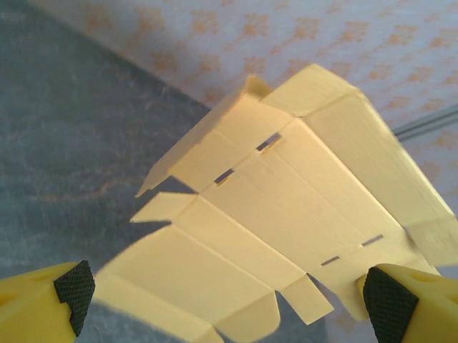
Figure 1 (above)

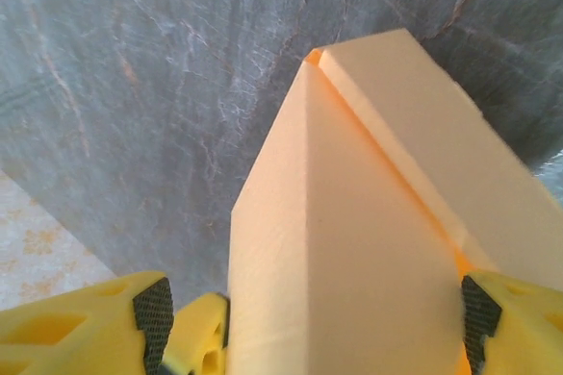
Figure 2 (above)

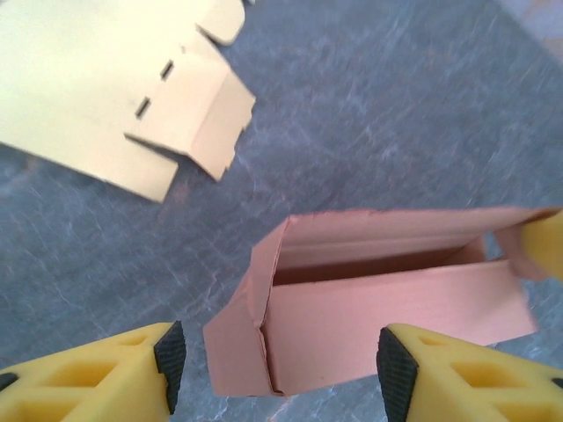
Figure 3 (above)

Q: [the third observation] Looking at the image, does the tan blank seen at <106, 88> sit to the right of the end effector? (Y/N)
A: N
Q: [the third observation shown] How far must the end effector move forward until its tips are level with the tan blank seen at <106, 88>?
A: 0.216 meters
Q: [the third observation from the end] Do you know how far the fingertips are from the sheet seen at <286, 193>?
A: 0.144 meters
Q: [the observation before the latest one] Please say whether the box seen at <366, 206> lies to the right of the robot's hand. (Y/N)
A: Y
